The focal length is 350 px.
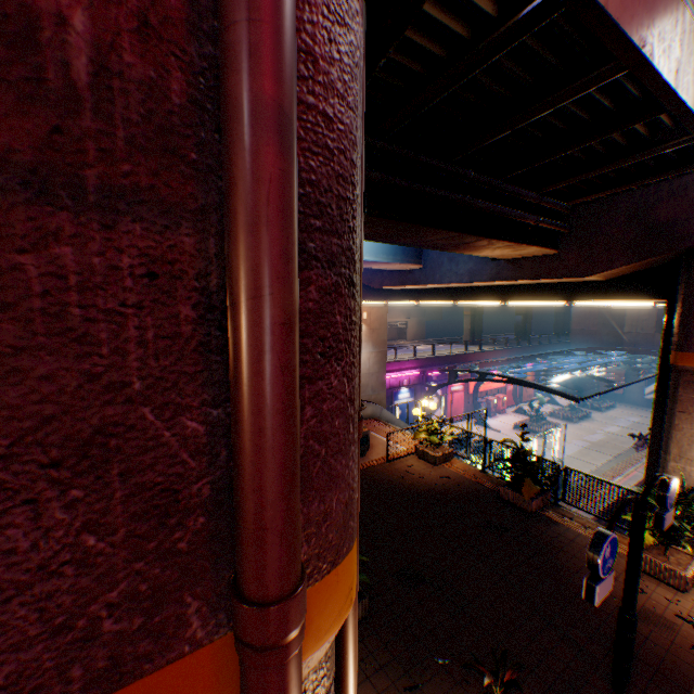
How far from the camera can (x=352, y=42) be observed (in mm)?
1330

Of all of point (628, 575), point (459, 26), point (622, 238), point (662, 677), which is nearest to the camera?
point (459, 26)

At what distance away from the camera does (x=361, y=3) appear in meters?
1.39

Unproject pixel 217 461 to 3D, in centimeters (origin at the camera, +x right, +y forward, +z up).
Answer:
(-42, 112, -37)

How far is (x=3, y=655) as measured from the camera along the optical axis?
2.86 feet

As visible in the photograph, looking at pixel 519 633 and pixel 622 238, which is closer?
pixel 519 633

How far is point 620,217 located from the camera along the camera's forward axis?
9.02 m

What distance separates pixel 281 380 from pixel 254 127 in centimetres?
61

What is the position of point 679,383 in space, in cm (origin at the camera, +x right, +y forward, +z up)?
(841, 878, -92)

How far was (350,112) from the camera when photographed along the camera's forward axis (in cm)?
135

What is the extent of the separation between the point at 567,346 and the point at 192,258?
5720cm

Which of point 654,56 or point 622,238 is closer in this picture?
point 654,56

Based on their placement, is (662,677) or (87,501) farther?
(662,677)

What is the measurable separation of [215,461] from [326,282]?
2.41ft

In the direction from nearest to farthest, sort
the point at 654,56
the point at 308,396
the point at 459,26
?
1. the point at 308,396
2. the point at 459,26
3. the point at 654,56

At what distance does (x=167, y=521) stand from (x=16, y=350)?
0.62m

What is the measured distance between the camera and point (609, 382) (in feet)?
84.7

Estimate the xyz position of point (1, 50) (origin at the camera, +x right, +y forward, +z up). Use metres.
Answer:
(-0.75, 0.76, 0.65)

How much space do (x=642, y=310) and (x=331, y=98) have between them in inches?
2145

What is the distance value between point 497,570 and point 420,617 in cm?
235

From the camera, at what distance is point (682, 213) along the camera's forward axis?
8047 millimetres

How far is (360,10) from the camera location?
1382 mm

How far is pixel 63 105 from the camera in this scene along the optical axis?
82 cm
